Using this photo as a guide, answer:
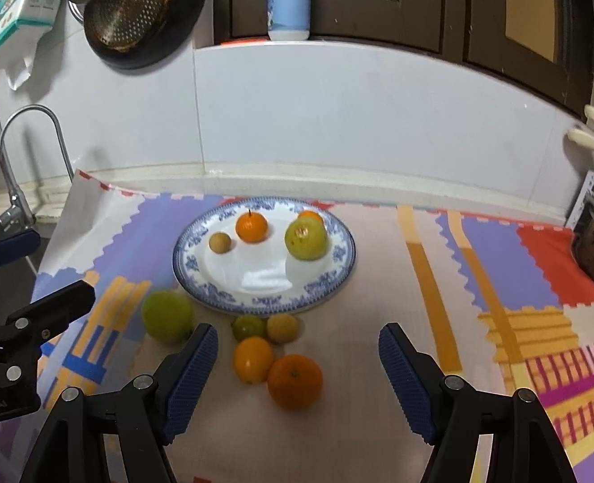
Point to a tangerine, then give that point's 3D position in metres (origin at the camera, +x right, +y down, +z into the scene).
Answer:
[251,227], at (-0.056, -0.017, 0.335)

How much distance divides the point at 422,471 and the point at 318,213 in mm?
338

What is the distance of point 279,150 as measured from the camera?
0.402m

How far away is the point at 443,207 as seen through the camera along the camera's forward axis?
0.405 metres

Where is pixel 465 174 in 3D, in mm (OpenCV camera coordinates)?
(275, -113, 381)

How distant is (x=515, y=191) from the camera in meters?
0.378

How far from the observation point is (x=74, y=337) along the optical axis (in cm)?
21.6

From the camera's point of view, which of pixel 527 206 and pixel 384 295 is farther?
pixel 527 206

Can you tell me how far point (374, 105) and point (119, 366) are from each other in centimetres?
43.7

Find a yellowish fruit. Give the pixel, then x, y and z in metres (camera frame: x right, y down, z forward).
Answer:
(282, 328), at (-0.012, 0.075, 0.229)

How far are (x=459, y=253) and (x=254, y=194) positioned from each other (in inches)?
12.76

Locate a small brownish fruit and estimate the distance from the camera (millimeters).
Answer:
[220,242], 323 millimeters

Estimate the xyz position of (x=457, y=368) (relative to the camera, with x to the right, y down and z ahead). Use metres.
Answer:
(0.152, 0.118, 0.208)

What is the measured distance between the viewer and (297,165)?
1.356 feet

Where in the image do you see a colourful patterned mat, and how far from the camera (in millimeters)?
(496,256), 337 millimeters

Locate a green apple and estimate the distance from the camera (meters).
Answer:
(306, 239), 0.298 meters

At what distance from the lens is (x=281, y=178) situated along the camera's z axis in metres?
0.415

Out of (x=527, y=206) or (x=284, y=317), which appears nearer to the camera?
(x=284, y=317)

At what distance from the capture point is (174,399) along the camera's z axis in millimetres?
67

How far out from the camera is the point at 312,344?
0.237 m

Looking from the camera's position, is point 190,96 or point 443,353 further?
point 190,96

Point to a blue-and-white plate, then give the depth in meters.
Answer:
(223, 290), 0.278 meters

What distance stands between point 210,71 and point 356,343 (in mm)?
396
